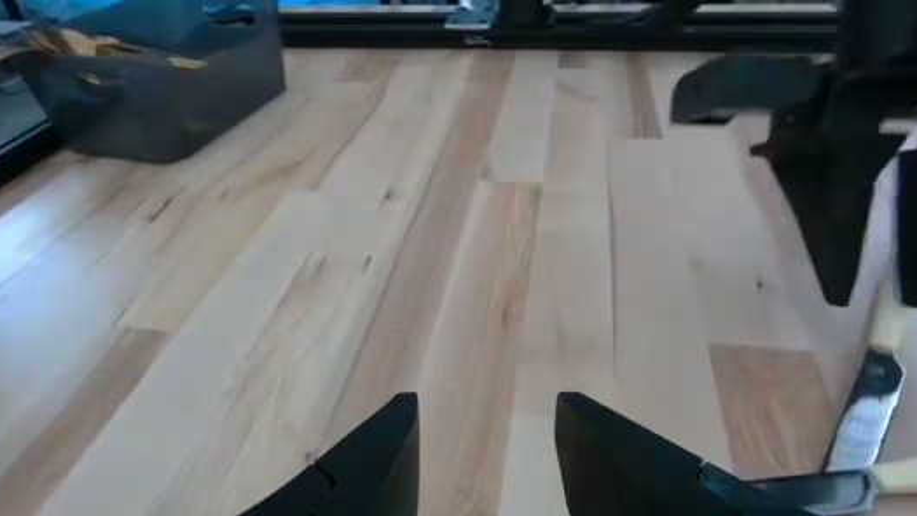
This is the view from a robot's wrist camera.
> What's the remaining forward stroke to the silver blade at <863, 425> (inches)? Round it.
Approx. 4 inches
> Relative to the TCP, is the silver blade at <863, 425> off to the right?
Yes
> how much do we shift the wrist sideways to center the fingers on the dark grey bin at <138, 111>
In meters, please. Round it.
Left by 0.23 meters
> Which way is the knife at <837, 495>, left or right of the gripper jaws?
Right
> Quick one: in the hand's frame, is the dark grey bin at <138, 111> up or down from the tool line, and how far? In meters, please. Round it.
Up by 0.06 meters
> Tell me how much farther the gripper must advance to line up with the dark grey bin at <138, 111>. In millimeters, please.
Approx. 342 millimeters
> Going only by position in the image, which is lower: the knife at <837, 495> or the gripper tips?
The knife at <837, 495>
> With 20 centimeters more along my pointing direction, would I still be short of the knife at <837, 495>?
No
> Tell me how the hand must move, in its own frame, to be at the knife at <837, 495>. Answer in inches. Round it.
Right by 5 inches; down by 3 inches; forward by 3 inches
